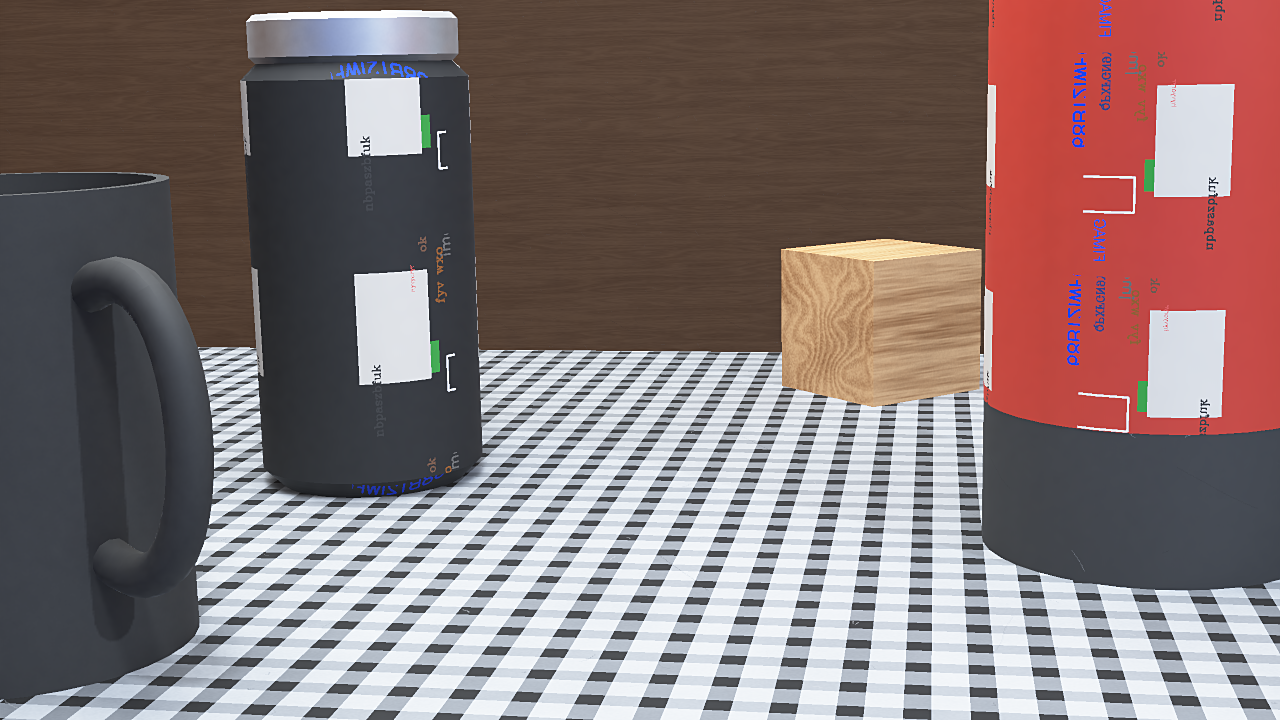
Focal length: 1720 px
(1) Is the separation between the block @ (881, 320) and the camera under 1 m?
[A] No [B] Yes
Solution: B
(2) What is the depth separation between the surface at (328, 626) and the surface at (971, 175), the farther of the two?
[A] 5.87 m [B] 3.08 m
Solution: B
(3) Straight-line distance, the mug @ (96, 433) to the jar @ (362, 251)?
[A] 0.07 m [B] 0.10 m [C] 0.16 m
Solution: C
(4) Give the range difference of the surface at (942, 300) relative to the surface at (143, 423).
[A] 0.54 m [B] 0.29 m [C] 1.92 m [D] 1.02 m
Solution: B
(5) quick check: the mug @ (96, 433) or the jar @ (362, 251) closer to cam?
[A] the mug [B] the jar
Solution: A
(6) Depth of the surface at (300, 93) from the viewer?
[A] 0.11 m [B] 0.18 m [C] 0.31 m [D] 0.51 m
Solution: D
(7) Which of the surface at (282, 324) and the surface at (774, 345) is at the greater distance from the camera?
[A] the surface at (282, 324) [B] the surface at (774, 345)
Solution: B
